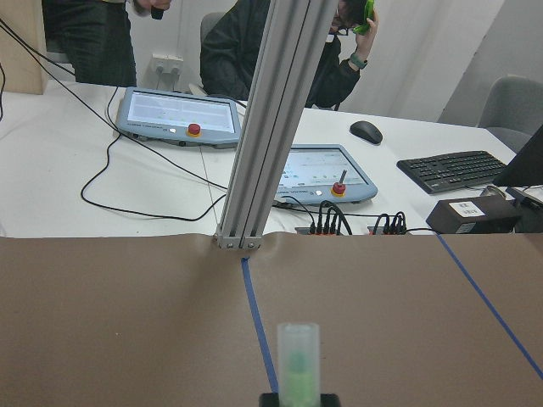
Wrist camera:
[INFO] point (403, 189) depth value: 42 inches.
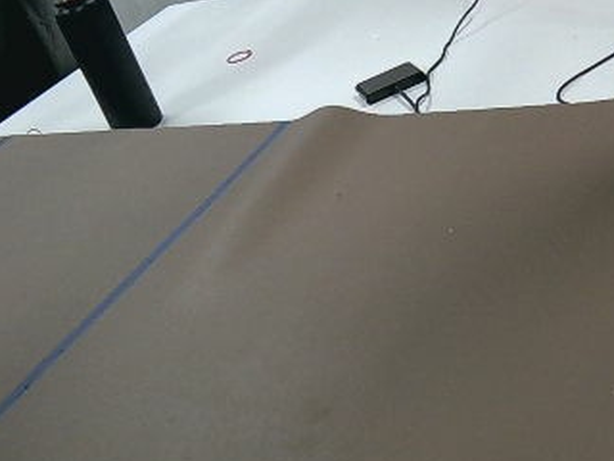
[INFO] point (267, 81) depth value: 47 inches.
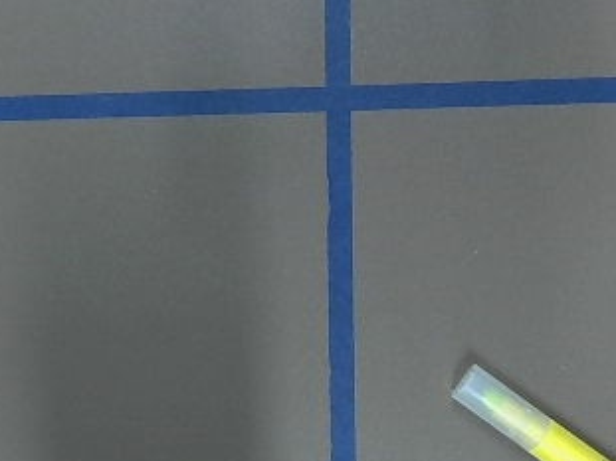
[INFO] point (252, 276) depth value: 14 inches.
